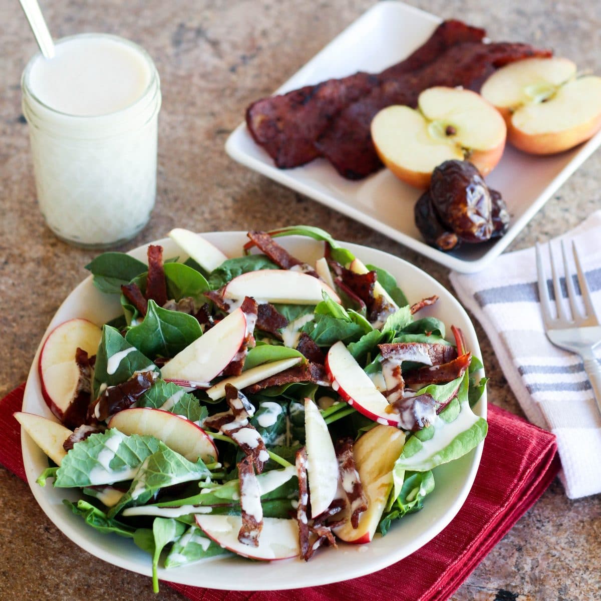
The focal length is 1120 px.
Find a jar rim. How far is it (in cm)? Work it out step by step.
Position in the image: (92, 117)
Edges: (21, 87), (156, 69)
Span in pixels = √((156 - 21)² + (87 - 69)²) = 136 px
Actual span ≈ 7.2 cm
Distance from the camera = focal length × actual span / span in pixels = 1120 × 7.2 / 136 = 59.3 cm
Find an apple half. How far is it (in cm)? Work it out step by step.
Position in the image: (438, 134)
Edges: (373, 143), (505, 124)
Span in pixels = √((505 - 373)² + (143 - 124)²) = 133 px
Actual span ≈ 8.0 cm
Distance from the camera = focal length × actual span / span in pixels = 1120 × 8.0 / 133 = 67.4 cm
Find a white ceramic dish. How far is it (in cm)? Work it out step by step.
Position in the image: (238, 567)
Edges: (26, 463), (480, 448)
Span in pixels = √((480 - 26)² + (463 - 448)²) = 454 px
Actual span ≈ 19.7 cm
Distance from the camera = focal length × actual span / span in pixels = 1120 × 19.7 / 454 = 48.6 cm
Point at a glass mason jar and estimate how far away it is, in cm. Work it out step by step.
Position in the image: (95, 160)
Edges: (93, 246), (96, 33)
Span in pixels = √((96 - 93)² + (246 - 33)²) = 213 px
Actual span ≈ 11.6 cm
Distance from the camera = focal length × actual span / span in pixels = 1120 × 11.6 / 213 = 61.0 cm
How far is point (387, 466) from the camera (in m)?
0.490
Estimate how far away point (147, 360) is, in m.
0.517
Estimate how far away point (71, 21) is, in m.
0.787
